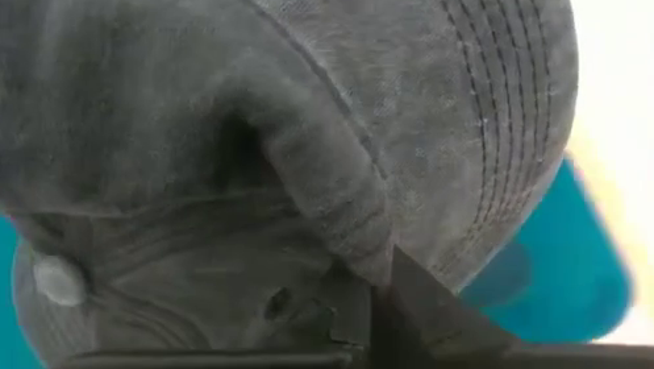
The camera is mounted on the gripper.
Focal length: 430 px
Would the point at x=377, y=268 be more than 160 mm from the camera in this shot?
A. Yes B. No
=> B
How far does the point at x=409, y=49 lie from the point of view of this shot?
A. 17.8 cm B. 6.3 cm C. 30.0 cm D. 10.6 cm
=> D
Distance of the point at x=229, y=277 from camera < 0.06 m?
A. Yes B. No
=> B
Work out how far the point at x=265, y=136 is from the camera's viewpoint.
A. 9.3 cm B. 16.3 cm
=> A
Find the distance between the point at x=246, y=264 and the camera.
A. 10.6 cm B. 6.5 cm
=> A
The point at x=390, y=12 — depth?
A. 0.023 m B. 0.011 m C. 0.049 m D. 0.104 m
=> D
